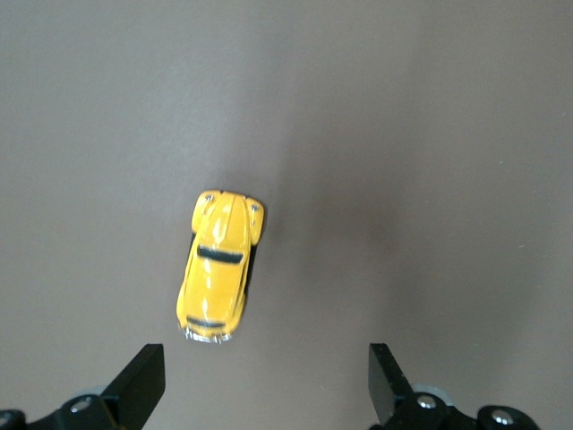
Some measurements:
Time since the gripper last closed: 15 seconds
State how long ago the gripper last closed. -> The gripper last closed 15 seconds ago.
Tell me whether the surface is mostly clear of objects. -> Yes, the surface is mostly clear.
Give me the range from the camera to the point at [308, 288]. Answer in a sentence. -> The photo places the point at [308, 288] at a depth of 27.4 cm.
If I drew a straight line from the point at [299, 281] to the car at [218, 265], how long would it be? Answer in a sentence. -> The car at [218, 265] lies at a distance from the point at [299, 281] of about 7.0 cm.
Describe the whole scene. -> A small yellow toy car sits on a plain, smooth grey surface, seen from above. Two black gripper fingers with metal screws reach in from the bottom corners. Soft shadows and reflections fall across the surface.
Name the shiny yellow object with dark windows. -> A toy car.
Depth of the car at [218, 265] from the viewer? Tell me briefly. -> The car at [218, 265] sits 23.2 cm from the camera.
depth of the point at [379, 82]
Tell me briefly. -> The depth of the point at [379, 82] is 25.2 cm.
